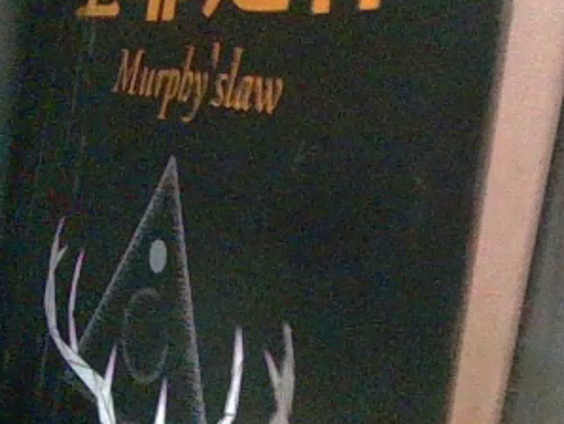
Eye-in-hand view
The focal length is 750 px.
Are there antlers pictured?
Yes, pale antlers are pictured near the bottom.
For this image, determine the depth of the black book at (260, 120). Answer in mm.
Roughly 113 mm from the viewpoint.
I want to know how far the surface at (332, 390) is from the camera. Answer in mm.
95 mm or so.
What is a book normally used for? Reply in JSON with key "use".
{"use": "reading"}
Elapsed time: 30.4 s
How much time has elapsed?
30.4 s
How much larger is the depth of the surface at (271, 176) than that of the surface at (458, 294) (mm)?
About 31 mm.
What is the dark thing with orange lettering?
A book, seen from its cover
